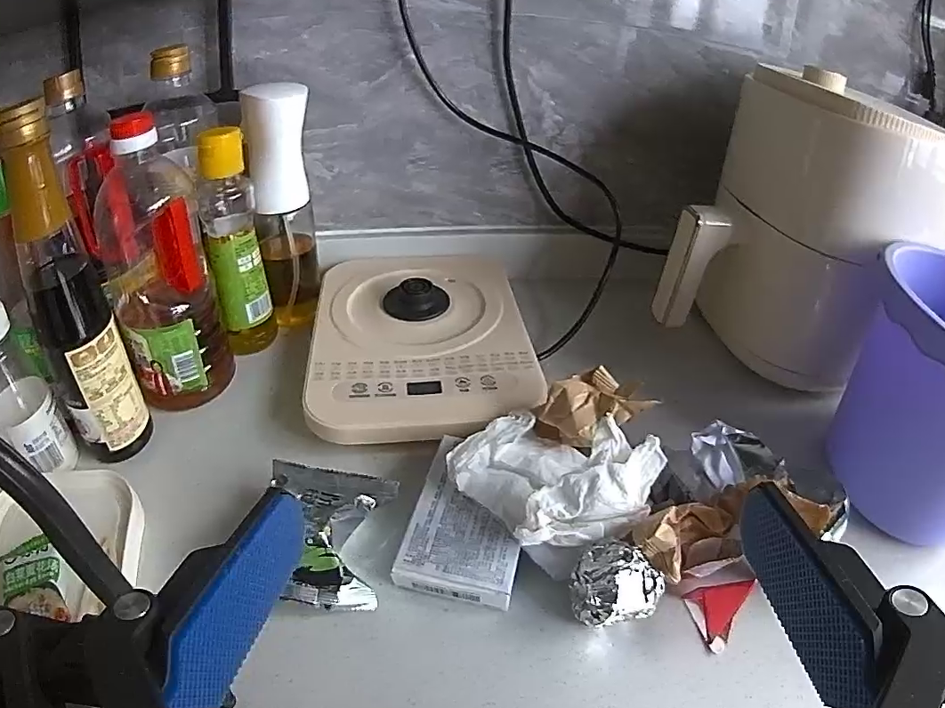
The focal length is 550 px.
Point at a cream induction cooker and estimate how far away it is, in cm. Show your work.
Location: (423, 346)
Edge pixels: (307, 353), (532, 344)
Size in the image = sqrt((532 - 307)^2 + (353 - 344)^2) = 225 px
Actual size ≈ 17.3 cm
Depth = focal length * actual size / size in the image = 550 * 17.3 / 225 = 42.3 cm
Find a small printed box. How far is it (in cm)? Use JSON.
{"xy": [462, 542], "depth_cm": 28.2}
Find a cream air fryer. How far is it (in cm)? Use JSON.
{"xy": [822, 248], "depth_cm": 36.7}
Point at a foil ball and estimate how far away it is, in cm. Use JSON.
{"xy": [616, 583], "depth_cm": 25.0}
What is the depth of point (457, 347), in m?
0.415
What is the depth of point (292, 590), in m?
0.242
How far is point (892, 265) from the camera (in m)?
0.296
